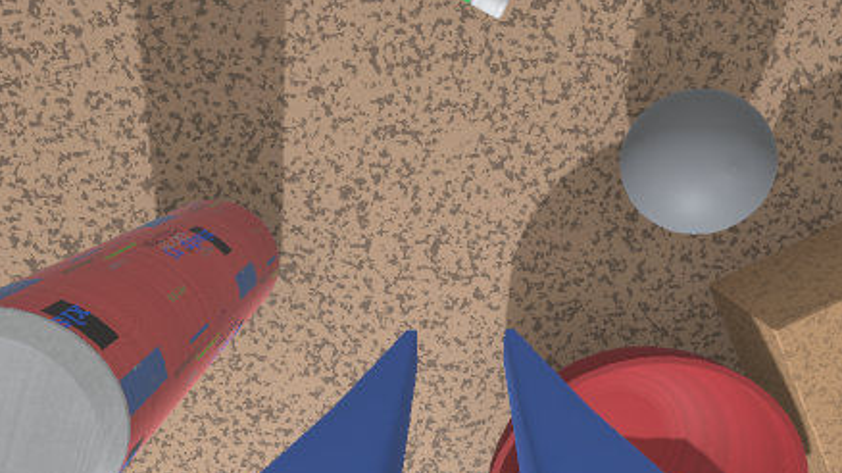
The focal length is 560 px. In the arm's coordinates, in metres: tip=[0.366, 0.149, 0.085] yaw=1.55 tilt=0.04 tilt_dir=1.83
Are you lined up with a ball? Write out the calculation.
Ball: at (698, 160)
Where the gripper would land: (451, 259)
Offset right in the image ~ 0.085 m
Offset up in the image ~ 0.051 m
Image right, in the arm's axes = (cos(yaw), sin(yaw)) = (cos(1.55), sin(1.55)) = (0.021, 1.000)
Image up, in the arm's axes = (-sin(yaw), cos(yaw)) = (-1.000, 0.021)
Move = offset right * image right + offset up * image up = 0.085 * (0.021, 1.000) + 0.051 * (-1.000, 0.021) = (-0.049, 0.086) m
Target = tip + move = (0.366, 0.149) + (-0.049, 0.086) = (0.317, 0.235) m
Distance to move = sqrt((-0.049)**2 + 0.086**2) = 0.099 m
Lined up (within 0.02 m)? 0.099 >= 0.02, so no
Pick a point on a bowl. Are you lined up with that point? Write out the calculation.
Bowl: at (687, 441)
Where the gripper would land: (451, 259)
Offset right in the image ~ 0.114 m
Offset up in the image ~ -0.092 m
Image right, in the arm's axes = (cos(yaw), sin(yaw)) = (cos(1.55), sin(1.55)) = (0.021, 1.000)
Image up, in the arm's axes = (-sin(yaw), cos(yaw)) = (-1.000, 0.021)
Move = offset right * image right + offset up * image up = 0.114 * (0.021, 1.000) + (-0.092) * (-1.000, 0.021) = (0.094, 0.112) m
Target = tip + move = (0.366, 0.149) + (0.094, 0.112) = (0.460, 0.261) m
Distance to move = sqrt(0.094**2 + 0.112**2) = 0.146 m
Lined up (within 0.02 m)? 0.146 >= 0.02, so no
